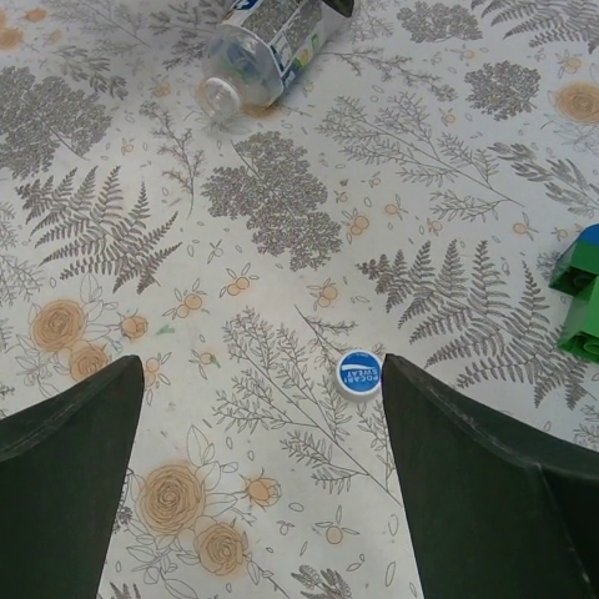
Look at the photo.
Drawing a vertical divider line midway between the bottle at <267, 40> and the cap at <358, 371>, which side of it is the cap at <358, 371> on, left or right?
right
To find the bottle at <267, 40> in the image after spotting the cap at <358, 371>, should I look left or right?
left
